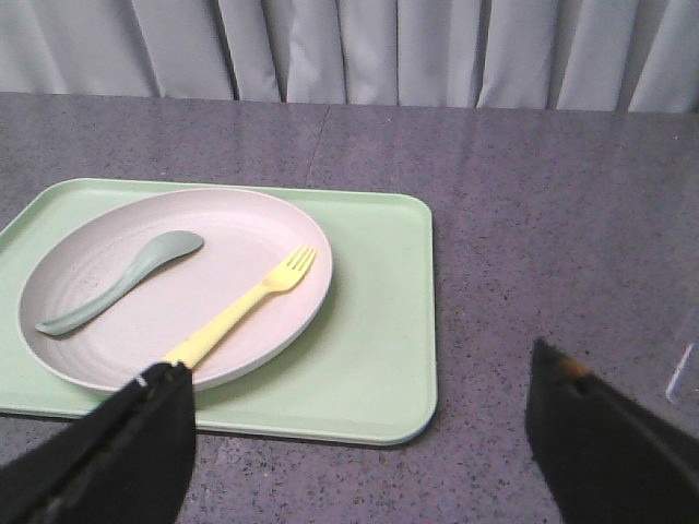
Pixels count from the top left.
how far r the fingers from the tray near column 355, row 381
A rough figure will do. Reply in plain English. My estimate: 248 millimeters.
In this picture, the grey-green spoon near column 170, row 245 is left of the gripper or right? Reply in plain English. Pretty sure it's left.
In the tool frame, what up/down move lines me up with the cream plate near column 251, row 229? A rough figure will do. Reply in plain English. Move the gripper 80 millimeters down.
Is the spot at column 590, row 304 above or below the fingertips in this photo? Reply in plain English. In the photo, the spot at column 590, row 304 is above the fingertips.
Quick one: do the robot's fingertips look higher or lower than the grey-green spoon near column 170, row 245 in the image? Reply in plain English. The robot's fingertips are lower in the image.
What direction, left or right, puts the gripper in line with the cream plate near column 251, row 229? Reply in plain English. That's left.
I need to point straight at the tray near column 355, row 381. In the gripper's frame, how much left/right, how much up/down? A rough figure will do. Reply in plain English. The gripper should go 2 millimeters right and 137 millimeters down.
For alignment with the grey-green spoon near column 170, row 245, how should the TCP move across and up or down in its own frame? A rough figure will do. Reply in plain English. Shift 151 millimeters left and 83 millimeters down.
